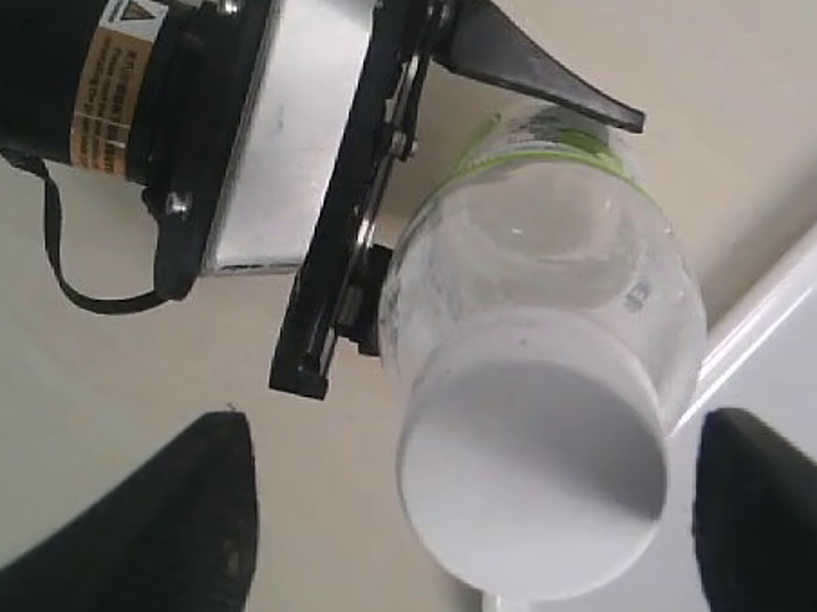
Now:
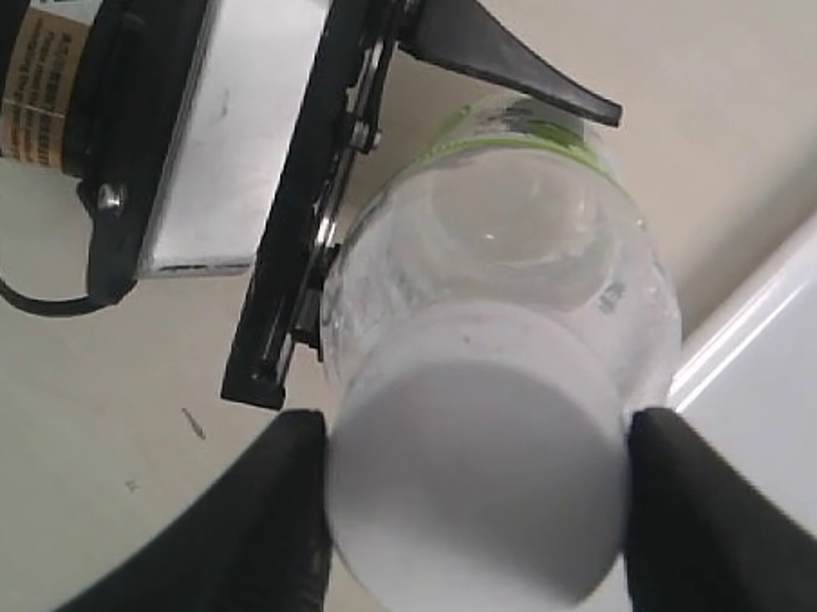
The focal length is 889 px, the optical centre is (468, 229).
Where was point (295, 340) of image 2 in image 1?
[337, 334]
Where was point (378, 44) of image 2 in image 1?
[414, 58]
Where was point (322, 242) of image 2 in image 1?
[362, 243]
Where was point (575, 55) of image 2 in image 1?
[598, 64]
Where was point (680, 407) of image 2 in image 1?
[700, 398]
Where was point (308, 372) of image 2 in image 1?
[349, 364]
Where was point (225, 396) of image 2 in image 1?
[272, 386]
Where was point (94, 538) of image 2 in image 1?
hidden
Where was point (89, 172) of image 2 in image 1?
[152, 179]
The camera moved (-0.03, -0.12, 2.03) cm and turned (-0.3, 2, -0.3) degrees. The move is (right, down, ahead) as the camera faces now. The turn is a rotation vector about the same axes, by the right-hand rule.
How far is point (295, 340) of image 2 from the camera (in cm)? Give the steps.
In image 1: (337, 334)
Lens distortion: small
Corrected for the turn = (337, 334) rotated by (0.3, -2, 0.3) degrees = (305, 329)
Shift in y = 329 − 340 = -11 px
Pixels from centre = 329 − 229 = 100 px
Depth = (focal length × move down − pixels from centre × move ahead) / shift = (889 × (-0.12) − 100 × 2.03) / (-11) = (-106.68 − 203) / (-11) = -309.68 / (-11) = 28.2 cm
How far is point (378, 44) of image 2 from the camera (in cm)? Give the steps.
In image 1: (414, 58)
Lens distortion: small
Corrected for the turn = (414, 58) rotated by (0.3, -2, 0.3) degrees = (384, 52)
Shift in y = 52 − 44 = 8 px, too small to triangulate
Depth ≈ 24.7 cm
